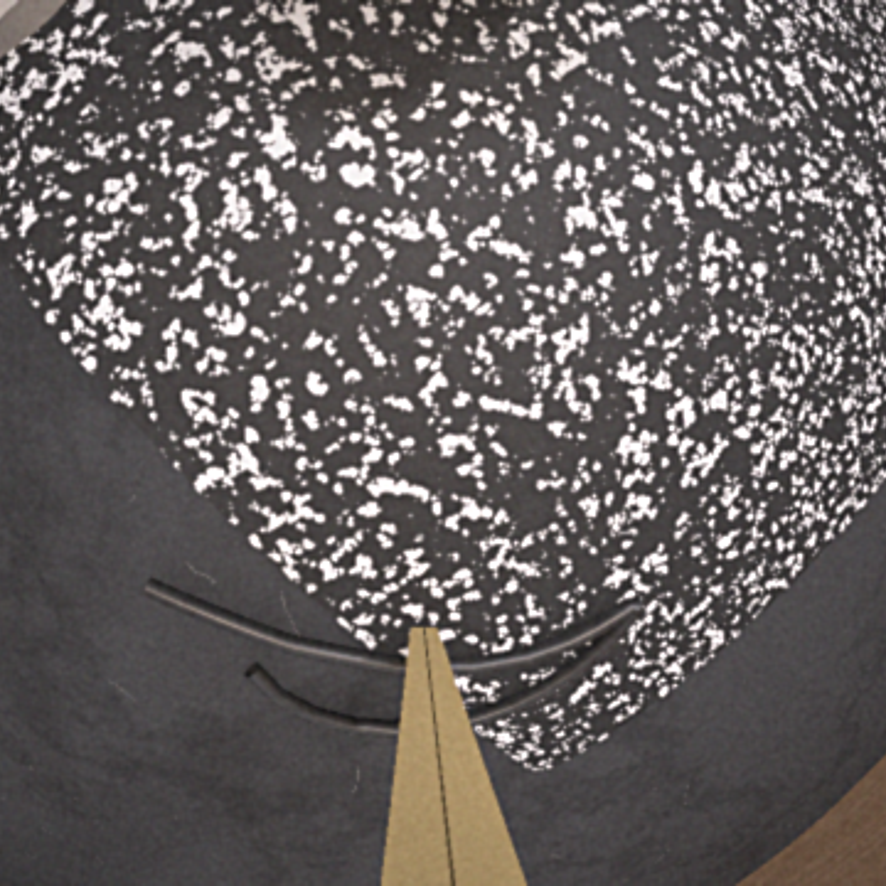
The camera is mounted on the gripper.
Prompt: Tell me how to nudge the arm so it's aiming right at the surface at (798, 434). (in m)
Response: Move the gripper 0.139 m to the right and 0.062 m up.

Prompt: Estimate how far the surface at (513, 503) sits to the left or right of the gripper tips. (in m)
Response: For the surface at (513, 503): 0.026 m to the right.

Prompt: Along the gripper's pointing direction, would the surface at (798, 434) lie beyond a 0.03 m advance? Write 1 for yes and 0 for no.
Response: 0

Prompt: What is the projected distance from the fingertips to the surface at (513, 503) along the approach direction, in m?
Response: Around 0.005 m to go.

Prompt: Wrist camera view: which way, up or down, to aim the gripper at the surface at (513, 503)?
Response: It has to go up to point at the surface at (513, 503).

